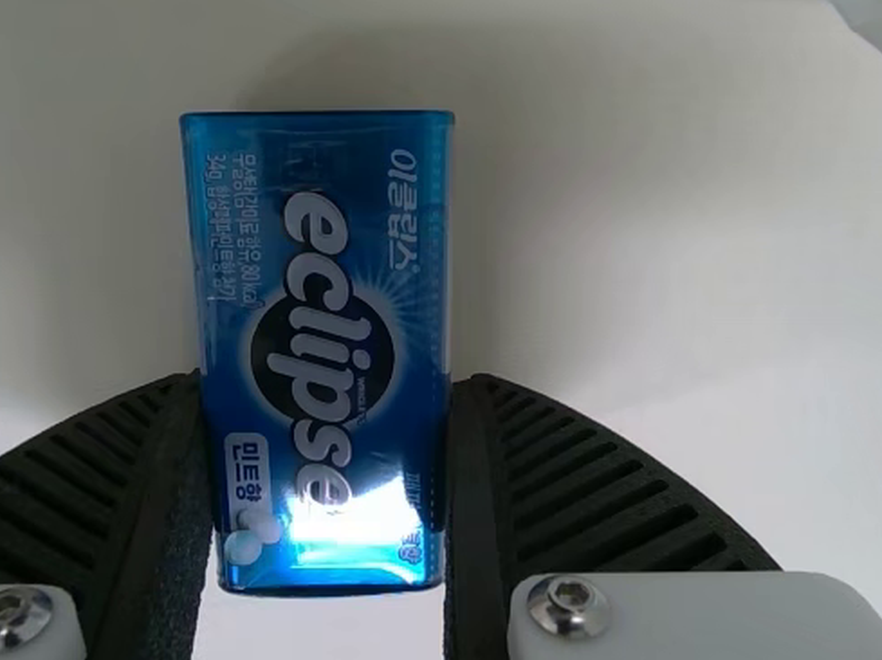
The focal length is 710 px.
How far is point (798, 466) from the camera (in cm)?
15.0
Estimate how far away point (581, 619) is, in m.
0.061
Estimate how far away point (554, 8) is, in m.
0.121
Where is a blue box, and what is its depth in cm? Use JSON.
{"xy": [318, 210], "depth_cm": 9.7}
